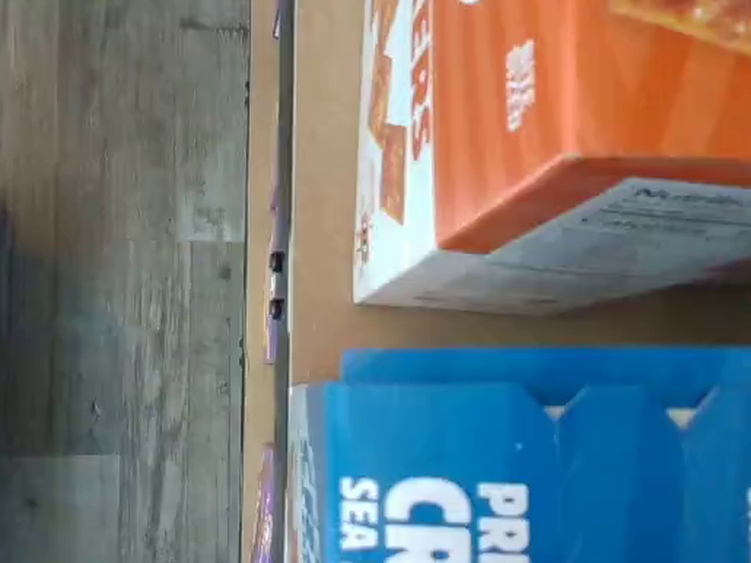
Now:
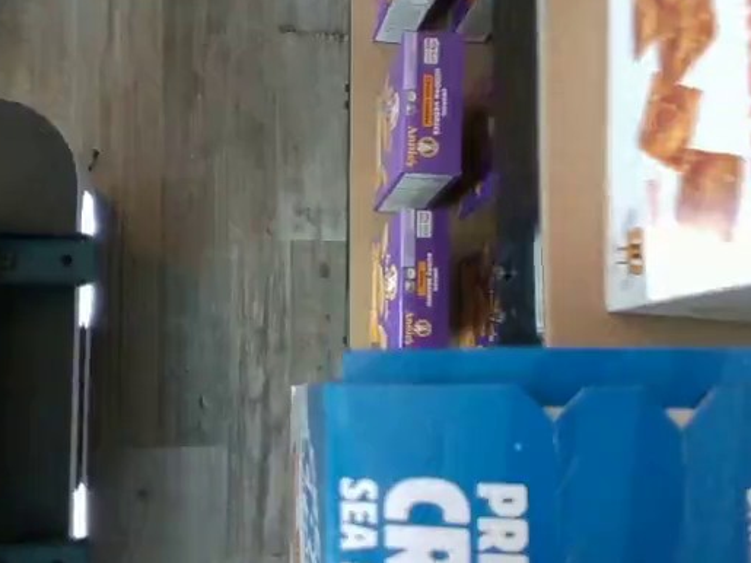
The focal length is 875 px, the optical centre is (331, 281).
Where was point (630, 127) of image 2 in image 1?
[366, 104]
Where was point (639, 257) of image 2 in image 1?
[366, 243]
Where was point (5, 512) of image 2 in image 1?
out of view
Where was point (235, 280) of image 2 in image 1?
[131, 282]
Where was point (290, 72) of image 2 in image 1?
[192, 68]
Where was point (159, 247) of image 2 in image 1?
[52, 247]
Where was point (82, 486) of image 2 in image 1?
out of view
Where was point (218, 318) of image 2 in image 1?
[112, 321]
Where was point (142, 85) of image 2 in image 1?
[36, 80]
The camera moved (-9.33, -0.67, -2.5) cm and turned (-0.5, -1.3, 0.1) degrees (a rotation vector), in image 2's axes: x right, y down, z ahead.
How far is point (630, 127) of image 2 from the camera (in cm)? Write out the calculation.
In image 1: (366, 104)
Lens distortion: small
Without the rotation = (366, 104) rotated by (0.5, 1.3, -0.1) degrees = (386, 96)
Parallax in x = 386 − 630 = -244 px
Pixels from centre = 386 − 331 = 55 px
Depth = (focal length × move right − pixels from centre × move ahead) ÷ parallax = (875 × (-9.33) − 55 × (-2.5)) ÷ (-244) = (-8163.75 − (-137.5)) ÷ (-244) = -8026.25 ÷ (-244) = 32.9 cm
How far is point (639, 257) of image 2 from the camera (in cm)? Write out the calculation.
In image 1: (366, 243)
Lens distortion: small
Without the rotation = (366, 243) rotated by (0.5, 1.3, -0.1) degrees = (386, 235)
Parallax in x = 386 − 639 = -253 px
Pixels from centre = 386 − 331 = 55 px
Depth = (focal length × move right − pixels from centre × move ahead) ÷ parallax = (875 × (-9.33) − 55 × (-2.5)) ÷ (-253) = (-8163.75 − (-137.5)) ÷ (-253) = -8026.25 ÷ (-253) = 31.7 cm
